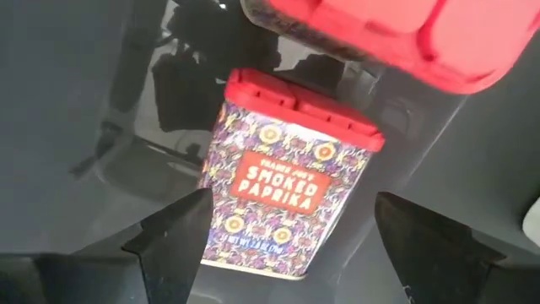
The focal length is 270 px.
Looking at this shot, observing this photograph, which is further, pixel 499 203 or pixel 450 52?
pixel 499 203

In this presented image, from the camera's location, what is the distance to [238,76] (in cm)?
10.3

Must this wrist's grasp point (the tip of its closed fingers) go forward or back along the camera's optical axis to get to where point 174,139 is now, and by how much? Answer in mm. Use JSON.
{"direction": "forward", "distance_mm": 44}

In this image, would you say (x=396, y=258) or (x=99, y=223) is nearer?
(x=396, y=258)

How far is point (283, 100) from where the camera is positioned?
0.315 ft

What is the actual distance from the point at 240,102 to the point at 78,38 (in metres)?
0.095

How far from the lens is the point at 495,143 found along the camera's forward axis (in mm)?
177

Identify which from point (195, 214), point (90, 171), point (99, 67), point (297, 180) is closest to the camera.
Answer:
point (195, 214)

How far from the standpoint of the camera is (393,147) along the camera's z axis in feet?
0.559

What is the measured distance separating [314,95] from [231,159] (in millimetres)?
44

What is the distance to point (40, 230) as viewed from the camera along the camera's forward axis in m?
0.168

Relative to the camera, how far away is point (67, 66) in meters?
0.132

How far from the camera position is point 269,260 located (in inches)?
4.81

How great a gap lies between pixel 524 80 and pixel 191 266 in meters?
0.205

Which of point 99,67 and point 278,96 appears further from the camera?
point 99,67

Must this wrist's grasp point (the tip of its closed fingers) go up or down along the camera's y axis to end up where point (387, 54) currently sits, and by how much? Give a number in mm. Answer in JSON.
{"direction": "up", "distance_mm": 41}

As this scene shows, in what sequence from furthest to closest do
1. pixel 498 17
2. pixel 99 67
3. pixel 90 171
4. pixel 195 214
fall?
1. pixel 90 171
2. pixel 99 67
3. pixel 195 214
4. pixel 498 17

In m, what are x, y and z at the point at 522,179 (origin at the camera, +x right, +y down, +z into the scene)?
(0.177, 0.019, 0.192)

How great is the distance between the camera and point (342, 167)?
0.106 metres

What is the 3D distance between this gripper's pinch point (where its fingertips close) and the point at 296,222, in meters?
0.013

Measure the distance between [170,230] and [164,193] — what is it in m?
0.105

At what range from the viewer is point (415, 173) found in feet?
0.593

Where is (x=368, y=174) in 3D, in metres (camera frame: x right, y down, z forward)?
(0.062, 0.014, 0.177)

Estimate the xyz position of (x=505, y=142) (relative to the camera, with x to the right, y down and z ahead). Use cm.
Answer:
(15.3, -0.7, 17.7)

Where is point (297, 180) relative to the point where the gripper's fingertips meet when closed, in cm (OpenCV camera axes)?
(-0.1, -0.8, -0.3)

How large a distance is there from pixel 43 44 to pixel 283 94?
0.118 m

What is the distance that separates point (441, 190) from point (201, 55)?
178mm
